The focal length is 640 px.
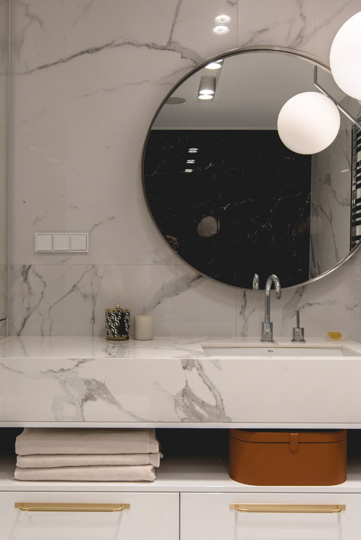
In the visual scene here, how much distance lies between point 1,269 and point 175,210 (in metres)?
0.66

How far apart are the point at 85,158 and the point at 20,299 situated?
0.57m

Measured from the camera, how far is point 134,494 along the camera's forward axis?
1.81 m

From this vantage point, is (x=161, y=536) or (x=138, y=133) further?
(x=138, y=133)

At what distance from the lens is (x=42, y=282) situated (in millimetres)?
2360

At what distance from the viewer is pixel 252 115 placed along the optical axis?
2338 millimetres

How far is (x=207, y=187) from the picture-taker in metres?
2.35

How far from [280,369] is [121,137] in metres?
1.09

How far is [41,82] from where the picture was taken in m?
2.37

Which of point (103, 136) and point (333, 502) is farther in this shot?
point (103, 136)

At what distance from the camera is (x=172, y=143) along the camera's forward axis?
2.34 metres

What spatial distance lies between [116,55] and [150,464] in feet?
4.80

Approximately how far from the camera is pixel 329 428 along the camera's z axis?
1863 mm

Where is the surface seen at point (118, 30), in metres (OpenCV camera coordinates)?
(-0.23, -0.88, 2.37)

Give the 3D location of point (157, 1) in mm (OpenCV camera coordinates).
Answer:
(-86, -987, 2367)

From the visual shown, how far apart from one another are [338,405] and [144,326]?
2.44ft

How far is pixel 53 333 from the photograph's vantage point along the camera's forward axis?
2365 millimetres

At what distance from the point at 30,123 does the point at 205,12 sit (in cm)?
76

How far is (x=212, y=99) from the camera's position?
234 centimetres

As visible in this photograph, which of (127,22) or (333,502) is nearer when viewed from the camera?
(333,502)

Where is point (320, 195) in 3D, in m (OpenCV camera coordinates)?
(0.51, -0.27, 2.34)
